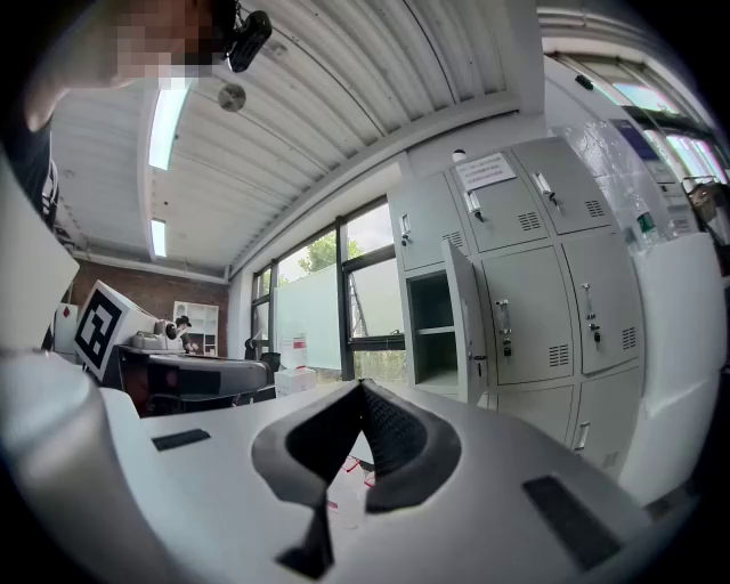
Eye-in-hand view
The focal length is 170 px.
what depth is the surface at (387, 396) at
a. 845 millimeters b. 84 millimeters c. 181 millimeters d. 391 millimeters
b
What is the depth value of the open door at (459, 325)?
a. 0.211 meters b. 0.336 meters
b
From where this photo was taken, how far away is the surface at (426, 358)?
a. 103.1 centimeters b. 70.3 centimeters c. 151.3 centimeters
b
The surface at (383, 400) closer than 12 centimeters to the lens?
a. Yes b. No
a
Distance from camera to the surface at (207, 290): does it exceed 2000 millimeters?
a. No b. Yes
b
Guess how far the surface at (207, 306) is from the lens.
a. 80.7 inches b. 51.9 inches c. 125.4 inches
c
